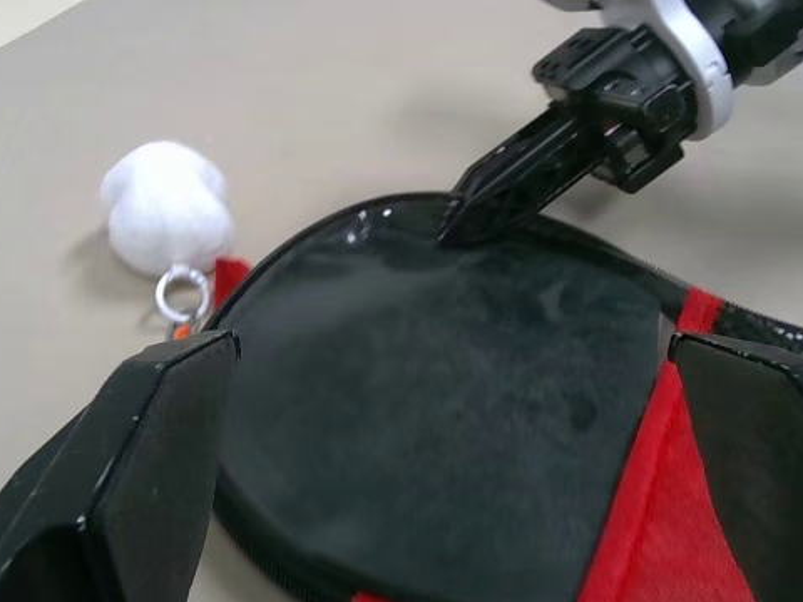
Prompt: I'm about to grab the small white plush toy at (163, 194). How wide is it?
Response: approximately 4.7 cm

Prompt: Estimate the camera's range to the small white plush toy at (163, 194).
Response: approximately 26.6 cm

